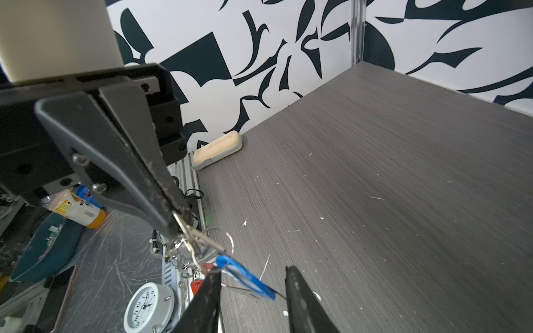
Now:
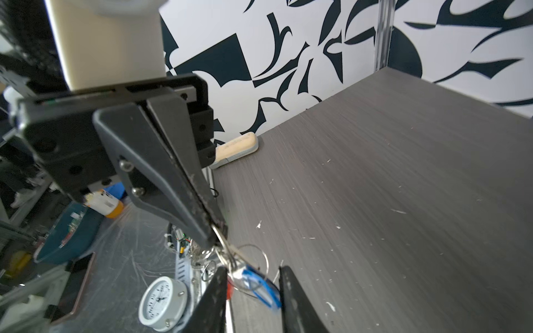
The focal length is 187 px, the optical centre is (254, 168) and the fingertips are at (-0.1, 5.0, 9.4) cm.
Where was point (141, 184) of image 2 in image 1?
[103, 180]
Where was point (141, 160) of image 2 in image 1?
[92, 149]
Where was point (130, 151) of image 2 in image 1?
[79, 141]
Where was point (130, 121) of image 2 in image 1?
[79, 109]
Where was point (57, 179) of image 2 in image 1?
[3, 180]
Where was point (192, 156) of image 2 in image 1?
[151, 144]
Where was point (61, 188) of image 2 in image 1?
[10, 190]
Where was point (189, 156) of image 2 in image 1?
[147, 144]
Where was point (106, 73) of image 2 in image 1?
[52, 64]
